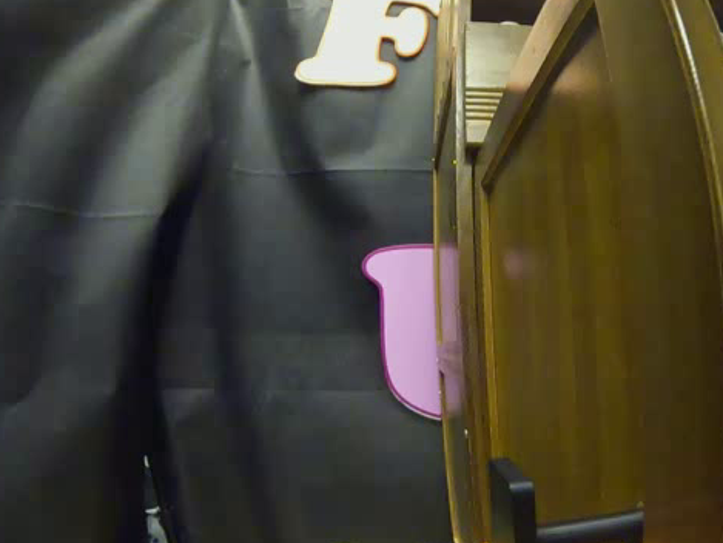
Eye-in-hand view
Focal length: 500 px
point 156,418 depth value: 52 cm
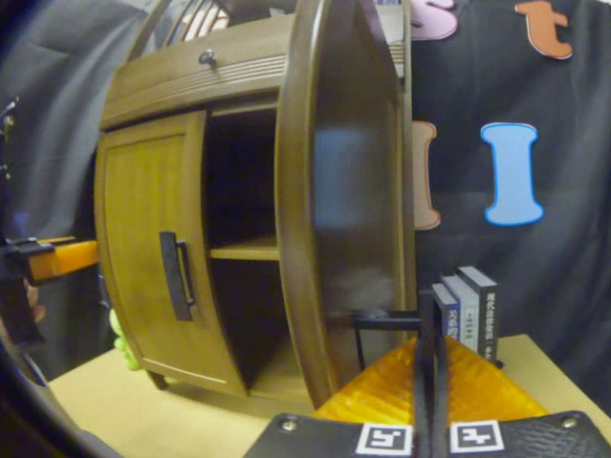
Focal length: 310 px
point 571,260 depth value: 59 cm
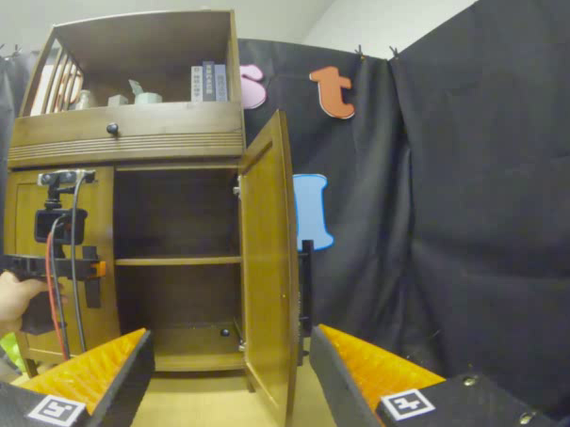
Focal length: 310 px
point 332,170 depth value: 115 cm
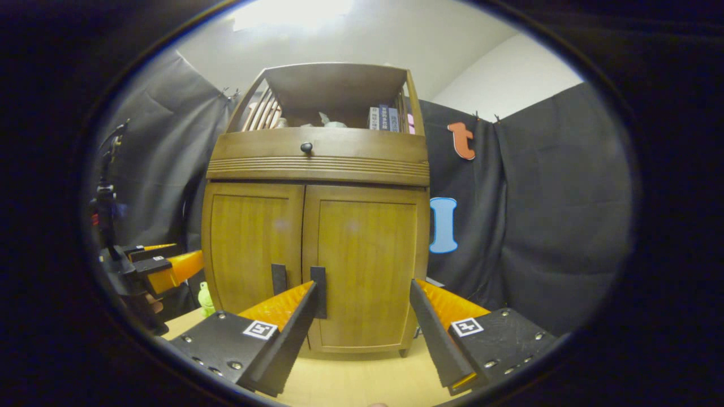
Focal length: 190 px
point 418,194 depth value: 40 cm
